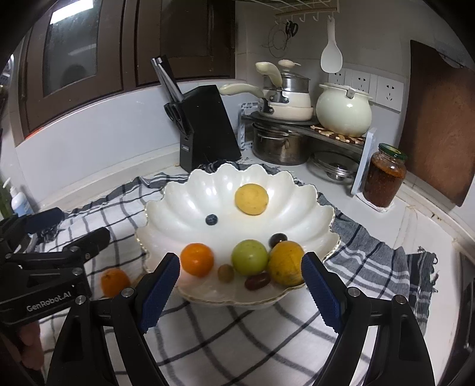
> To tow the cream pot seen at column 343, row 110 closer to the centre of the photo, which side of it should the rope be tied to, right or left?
left
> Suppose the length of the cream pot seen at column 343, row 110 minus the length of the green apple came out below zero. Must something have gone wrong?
yes
